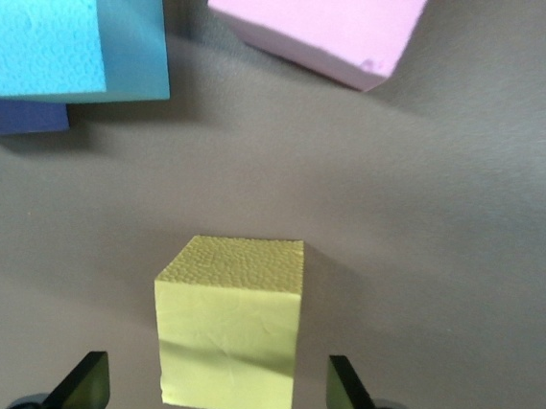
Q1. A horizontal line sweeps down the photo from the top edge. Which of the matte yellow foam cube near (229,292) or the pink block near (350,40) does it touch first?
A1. the pink block

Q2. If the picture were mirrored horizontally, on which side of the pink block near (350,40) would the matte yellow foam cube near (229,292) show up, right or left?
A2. right

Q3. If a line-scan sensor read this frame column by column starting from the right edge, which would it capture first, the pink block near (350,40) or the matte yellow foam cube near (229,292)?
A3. the pink block

